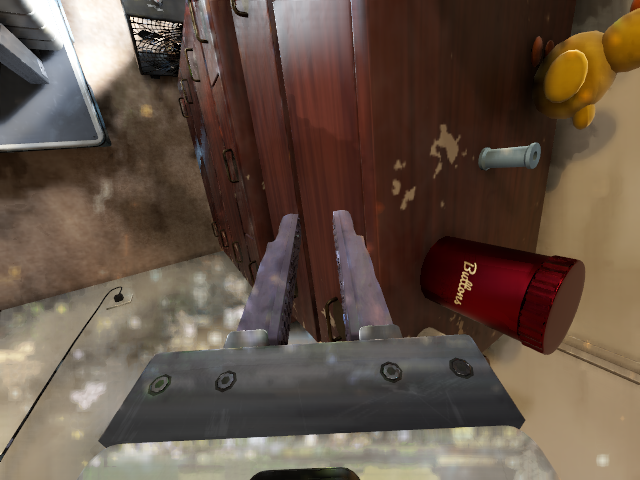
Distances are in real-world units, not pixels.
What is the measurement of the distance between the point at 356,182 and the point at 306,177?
0.413ft

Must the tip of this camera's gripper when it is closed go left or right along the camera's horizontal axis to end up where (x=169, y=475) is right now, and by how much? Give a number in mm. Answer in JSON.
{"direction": "left", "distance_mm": 23}

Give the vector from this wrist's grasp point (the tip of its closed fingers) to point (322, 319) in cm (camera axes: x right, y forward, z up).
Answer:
(0.7, 32.5, -17.2)

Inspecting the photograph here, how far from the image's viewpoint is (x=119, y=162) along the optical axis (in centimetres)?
123.4

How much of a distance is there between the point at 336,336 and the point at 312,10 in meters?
0.48

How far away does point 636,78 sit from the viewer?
1.305ft

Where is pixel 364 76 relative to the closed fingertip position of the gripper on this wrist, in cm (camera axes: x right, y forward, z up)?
(4.5, 6.6, 14.5)

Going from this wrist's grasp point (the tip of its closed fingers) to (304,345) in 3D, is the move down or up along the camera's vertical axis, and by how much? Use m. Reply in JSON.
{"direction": "down", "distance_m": 0.038}

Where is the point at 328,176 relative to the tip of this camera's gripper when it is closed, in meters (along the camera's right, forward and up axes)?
(0.014, 0.174, 0.078)

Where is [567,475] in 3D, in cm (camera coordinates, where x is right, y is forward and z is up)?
(36.0, 35.4, -34.2)

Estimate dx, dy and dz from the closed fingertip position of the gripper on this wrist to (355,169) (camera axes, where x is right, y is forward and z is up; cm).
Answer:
(4.4, 12.2, 7.2)

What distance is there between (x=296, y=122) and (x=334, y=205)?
148mm

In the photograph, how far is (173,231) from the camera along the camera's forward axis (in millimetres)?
1418

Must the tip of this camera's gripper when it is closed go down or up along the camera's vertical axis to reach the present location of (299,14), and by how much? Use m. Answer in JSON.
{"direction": "up", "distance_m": 0.269}

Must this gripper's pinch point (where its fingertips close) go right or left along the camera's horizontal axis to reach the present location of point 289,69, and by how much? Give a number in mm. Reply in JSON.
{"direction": "left", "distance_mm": 42}

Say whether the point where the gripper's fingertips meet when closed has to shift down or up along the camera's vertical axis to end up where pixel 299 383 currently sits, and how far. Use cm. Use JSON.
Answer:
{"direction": "down", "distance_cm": 4.3}

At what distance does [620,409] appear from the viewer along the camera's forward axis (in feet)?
1.40

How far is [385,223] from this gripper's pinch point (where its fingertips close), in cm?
13.7

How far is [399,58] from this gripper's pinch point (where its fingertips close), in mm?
203

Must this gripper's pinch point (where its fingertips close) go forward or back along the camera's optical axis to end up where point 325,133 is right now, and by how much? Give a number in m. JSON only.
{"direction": "forward", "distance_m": 0.154}
